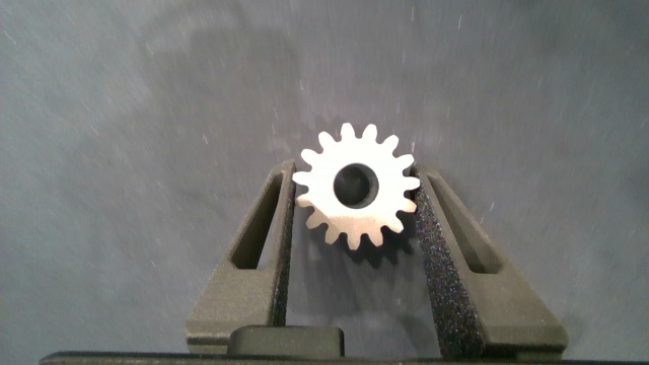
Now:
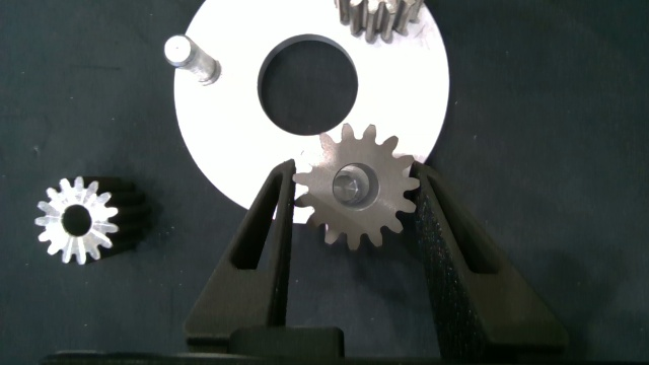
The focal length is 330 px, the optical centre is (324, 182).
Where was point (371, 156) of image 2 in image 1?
moved
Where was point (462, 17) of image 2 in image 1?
out of view
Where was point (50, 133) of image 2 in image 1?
out of view
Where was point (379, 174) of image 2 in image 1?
moved
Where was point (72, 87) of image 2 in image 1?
out of view
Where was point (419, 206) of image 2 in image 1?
on the gripper
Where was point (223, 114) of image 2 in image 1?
out of view
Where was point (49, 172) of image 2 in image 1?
out of view
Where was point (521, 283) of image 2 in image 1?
on the gripper
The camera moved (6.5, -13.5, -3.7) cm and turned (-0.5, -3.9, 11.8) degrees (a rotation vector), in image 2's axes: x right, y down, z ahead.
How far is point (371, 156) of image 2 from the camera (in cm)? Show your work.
Same point in image 1: it moved, so can't triangulate
Depth by eye ≈ 10.5 cm
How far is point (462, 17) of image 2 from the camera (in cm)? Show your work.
Same point in image 1: out of view, so can't triangulate
Depth by eye ≈ 16.4 cm
